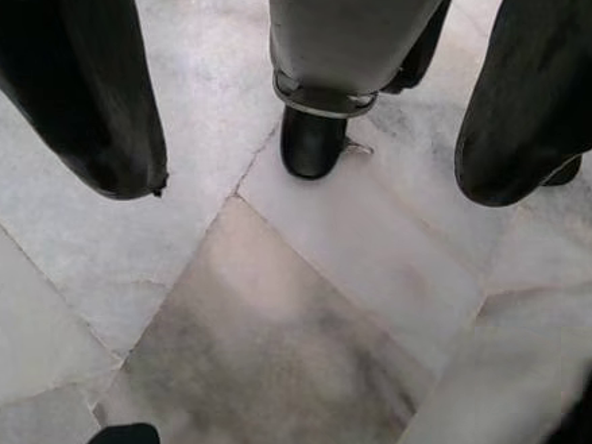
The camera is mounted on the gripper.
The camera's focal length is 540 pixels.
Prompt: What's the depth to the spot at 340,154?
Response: 617 millimeters

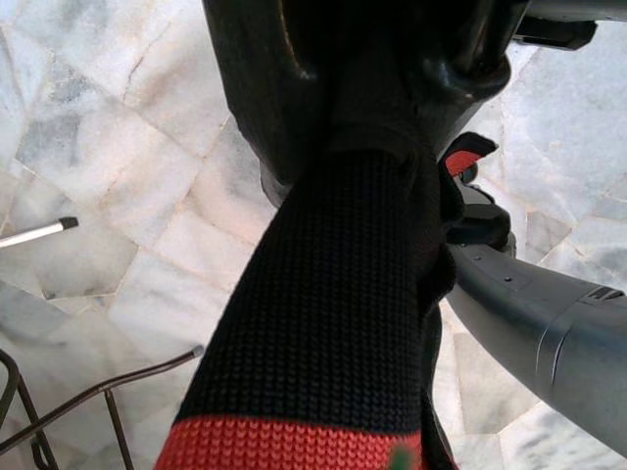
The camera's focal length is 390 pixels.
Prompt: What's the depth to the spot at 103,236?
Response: 887 millimeters

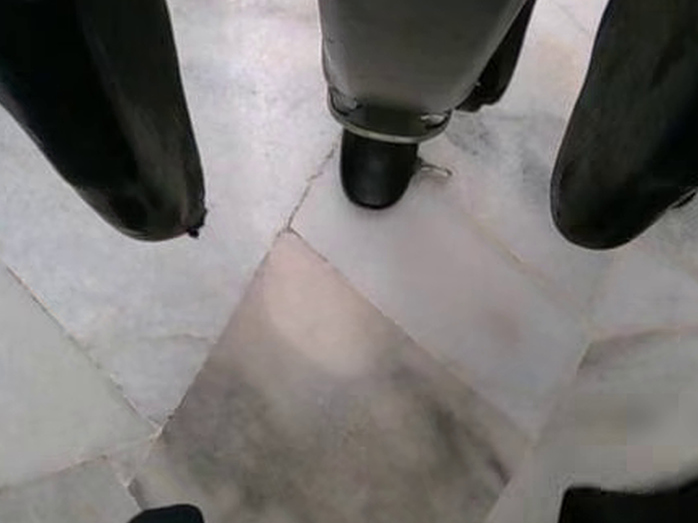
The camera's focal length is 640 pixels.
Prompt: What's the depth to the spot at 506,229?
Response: 613 millimeters

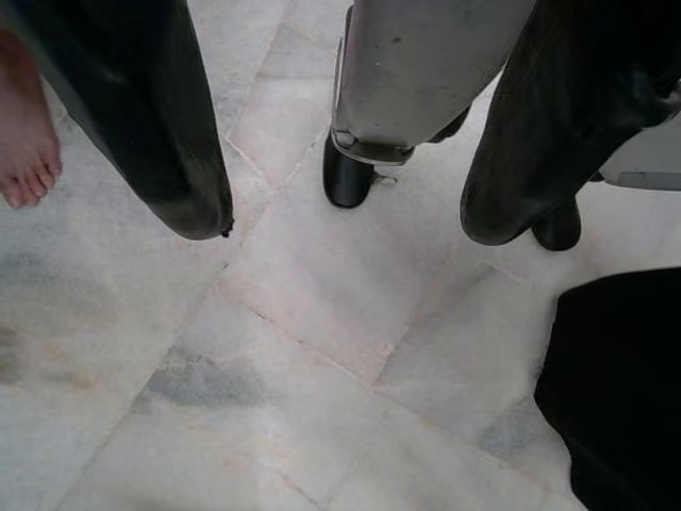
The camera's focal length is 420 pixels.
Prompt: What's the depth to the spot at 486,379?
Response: 641 millimeters

